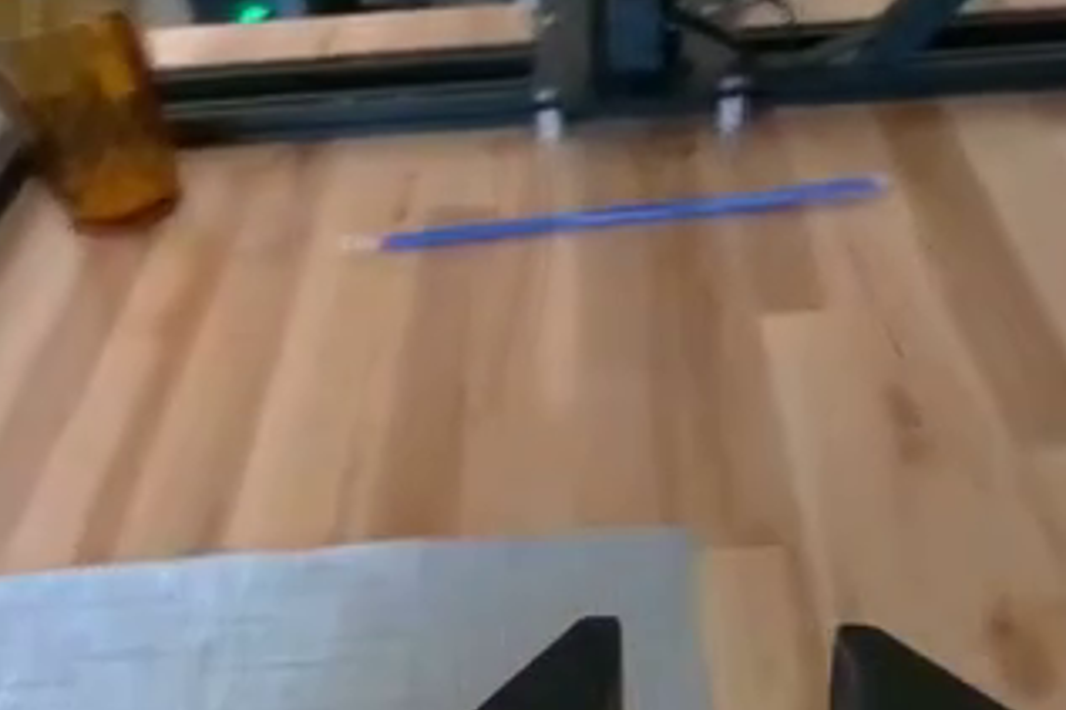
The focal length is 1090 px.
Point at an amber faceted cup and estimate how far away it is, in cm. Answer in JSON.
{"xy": [52, 42], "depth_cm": 54.3}
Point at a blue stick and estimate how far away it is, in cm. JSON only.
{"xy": [845, 190], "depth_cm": 60.6}
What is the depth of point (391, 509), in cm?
44.2
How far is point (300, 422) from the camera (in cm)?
48.3
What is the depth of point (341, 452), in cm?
46.7
